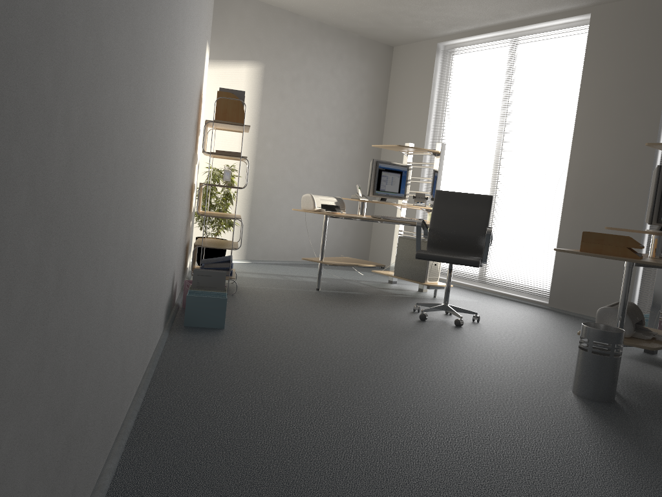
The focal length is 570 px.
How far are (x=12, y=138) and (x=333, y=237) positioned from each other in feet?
22.5

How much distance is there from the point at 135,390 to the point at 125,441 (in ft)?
1.25

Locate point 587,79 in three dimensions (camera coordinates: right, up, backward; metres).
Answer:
(2.50, 1.64, -5.57)

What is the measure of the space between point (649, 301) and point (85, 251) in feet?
17.0

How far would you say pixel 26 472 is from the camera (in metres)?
0.94

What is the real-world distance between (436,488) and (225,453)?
694 millimetres

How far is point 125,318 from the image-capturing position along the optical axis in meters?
1.83

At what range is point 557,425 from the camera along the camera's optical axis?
2516 millimetres

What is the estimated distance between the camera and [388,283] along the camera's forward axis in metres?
6.38

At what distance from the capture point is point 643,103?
203 inches

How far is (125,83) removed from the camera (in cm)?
147

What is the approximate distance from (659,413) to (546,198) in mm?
3562

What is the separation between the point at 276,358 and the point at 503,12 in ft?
15.5

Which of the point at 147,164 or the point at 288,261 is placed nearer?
the point at 147,164

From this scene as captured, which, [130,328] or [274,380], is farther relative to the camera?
[274,380]

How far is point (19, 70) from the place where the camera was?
29.3 inches

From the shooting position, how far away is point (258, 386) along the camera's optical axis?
8.49 feet

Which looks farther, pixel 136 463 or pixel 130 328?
pixel 130 328

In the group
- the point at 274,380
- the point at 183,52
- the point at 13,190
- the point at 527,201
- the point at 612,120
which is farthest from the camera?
the point at 527,201

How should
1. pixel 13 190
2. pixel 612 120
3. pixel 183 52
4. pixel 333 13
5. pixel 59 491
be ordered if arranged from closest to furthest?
pixel 13 190 → pixel 59 491 → pixel 183 52 → pixel 612 120 → pixel 333 13

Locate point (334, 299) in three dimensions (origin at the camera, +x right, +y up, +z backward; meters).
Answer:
(0.03, -0.45, -4.99)

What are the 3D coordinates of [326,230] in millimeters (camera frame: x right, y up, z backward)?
(-45, 165, -5333)

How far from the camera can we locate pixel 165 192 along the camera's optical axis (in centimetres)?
266
